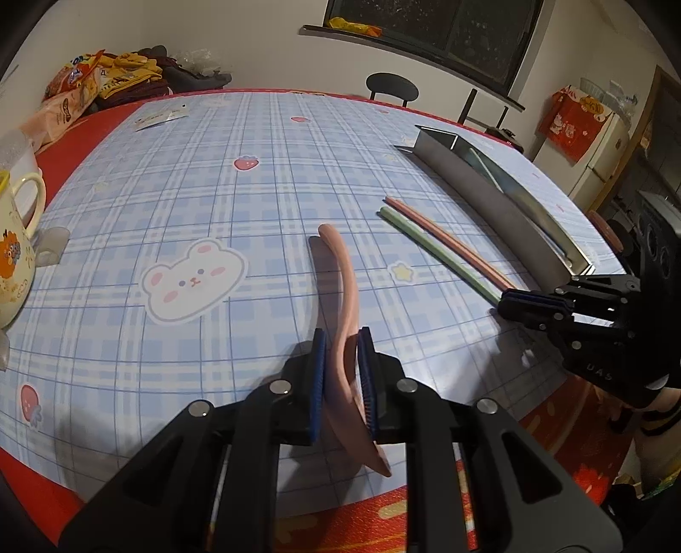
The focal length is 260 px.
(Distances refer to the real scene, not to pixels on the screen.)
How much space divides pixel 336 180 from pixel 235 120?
0.199 meters

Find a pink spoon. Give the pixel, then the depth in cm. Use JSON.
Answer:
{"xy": [346, 294], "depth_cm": 13.8}

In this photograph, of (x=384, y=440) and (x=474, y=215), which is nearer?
(x=384, y=440)

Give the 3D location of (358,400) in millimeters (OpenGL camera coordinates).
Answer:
(8, -54, -102)

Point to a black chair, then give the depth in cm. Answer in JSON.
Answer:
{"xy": [391, 87], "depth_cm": 96.2}

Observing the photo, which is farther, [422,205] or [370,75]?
[370,75]

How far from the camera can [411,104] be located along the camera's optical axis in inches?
47.93

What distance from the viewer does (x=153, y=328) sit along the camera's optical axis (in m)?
0.113

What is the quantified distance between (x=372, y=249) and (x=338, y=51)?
4.119 feet

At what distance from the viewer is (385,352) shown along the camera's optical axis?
13.7 centimetres

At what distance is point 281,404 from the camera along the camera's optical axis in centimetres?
7.2

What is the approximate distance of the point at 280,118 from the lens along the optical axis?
0.325 meters

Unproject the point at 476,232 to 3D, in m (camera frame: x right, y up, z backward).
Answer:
(0.139, 0.042, -0.240)

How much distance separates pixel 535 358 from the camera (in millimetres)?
154

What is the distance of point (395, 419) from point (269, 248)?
130mm

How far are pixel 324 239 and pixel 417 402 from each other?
0.408 ft

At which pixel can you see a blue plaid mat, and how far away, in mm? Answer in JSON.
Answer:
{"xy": [213, 192], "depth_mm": 192}

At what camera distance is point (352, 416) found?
0.094 meters

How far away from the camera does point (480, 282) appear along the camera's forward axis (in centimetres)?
18.7
